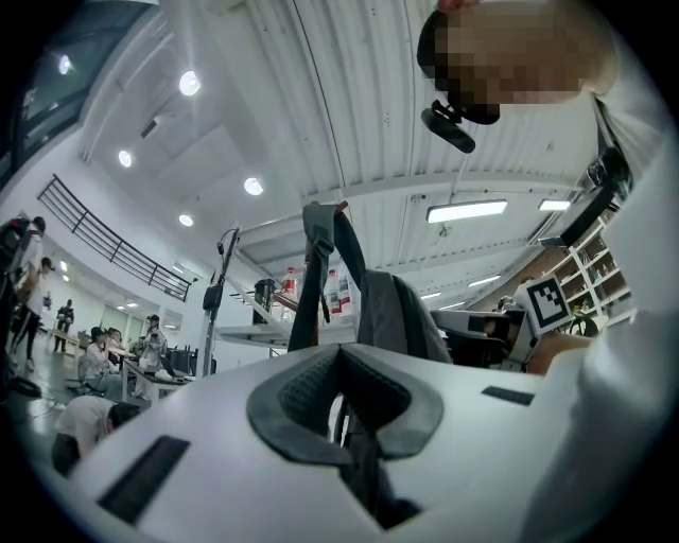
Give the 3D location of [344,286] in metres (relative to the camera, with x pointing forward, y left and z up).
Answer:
(0.506, -0.018, -0.052)

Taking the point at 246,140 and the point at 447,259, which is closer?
the point at 246,140

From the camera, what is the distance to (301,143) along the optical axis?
1.128 metres

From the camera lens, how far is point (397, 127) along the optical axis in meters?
1.058

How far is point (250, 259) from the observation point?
0.831m

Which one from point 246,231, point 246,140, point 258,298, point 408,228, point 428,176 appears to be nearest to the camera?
point 258,298

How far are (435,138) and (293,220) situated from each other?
156.5 cm

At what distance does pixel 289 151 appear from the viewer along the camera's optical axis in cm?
116.3

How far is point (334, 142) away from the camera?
3.808ft

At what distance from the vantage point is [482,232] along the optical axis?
2.350 meters

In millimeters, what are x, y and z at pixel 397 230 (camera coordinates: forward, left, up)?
(2264, -872, 596)

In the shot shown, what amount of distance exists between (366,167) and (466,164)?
1.174 m

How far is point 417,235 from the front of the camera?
2.401 metres

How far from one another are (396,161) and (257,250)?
4.911 feet

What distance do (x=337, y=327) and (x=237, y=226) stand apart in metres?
0.713

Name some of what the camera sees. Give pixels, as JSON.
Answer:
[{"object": "thin dark strap", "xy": [355, 451]}]

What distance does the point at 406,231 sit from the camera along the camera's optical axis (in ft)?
7.533

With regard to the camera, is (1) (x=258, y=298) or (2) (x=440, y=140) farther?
(2) (x=440, y=140)
